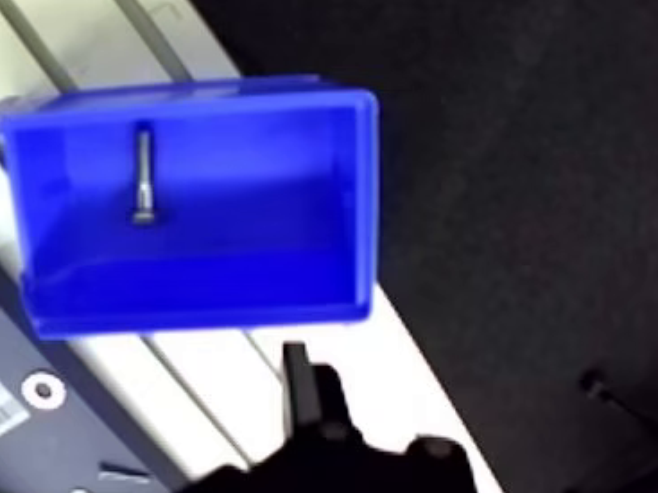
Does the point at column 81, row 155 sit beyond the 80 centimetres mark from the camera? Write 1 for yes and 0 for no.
0
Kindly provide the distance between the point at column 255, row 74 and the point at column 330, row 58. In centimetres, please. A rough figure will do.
Approx. 14 centimetres
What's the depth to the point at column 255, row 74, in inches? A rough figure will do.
Approx. 48 inches
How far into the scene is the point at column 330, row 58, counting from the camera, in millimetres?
Approx. 1243 millimetres
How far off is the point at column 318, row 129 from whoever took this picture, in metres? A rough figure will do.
Approx. 0.34 metres
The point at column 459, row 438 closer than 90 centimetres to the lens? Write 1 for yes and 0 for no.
1
